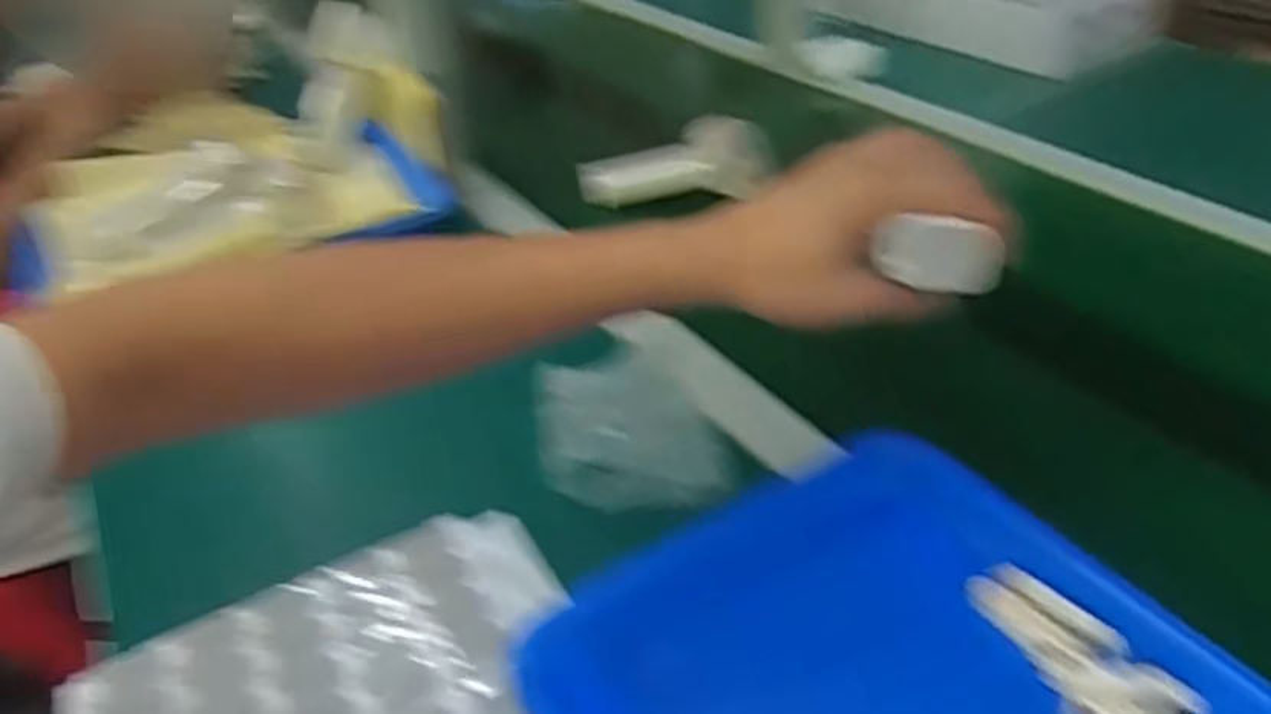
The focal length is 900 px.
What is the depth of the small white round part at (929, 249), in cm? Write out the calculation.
Edges: (869, 246), (1006, 262)
Physical size ≈ 5.7 cm
Size in pixels = √((1006 − 869)² + (262 − 246)²) = 138 px
Depth = focal length × physical size / size in pixels = 900 × 5.7 / 138 = 37.2 cm
